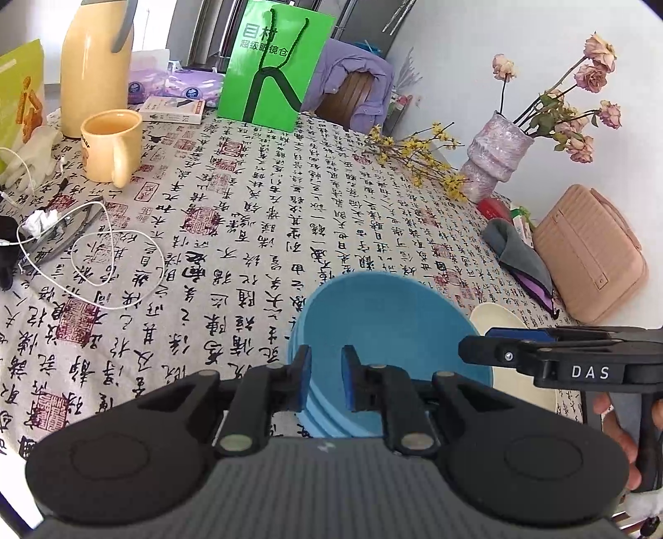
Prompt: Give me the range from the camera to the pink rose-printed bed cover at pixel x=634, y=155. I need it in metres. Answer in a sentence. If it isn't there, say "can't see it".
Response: can't see it

Prompt: Is a green bag visible?
Response: yes

Prompt: Distance of the blue bowl at pixel x=385, y=327 from the lens? I need it in metres. Tell me briefly. If it isn't there, say "can't see it".
Response: Around 0.249 m.

Prompt: Tell me how far into the scene the spot at pixel x=564, y=179 sits, measured from the camera. I need it in metres. Tell me briefly.
Response: Approximately 0.756 m.

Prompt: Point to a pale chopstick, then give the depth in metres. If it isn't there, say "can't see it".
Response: can't see it

Prompt: Give the 3D distance separating the spot at pixel x=455, y=299 and the spot at pixel x=506, y=195. I need it in metres. Tell me briefly.
Response: approx 0.831 m

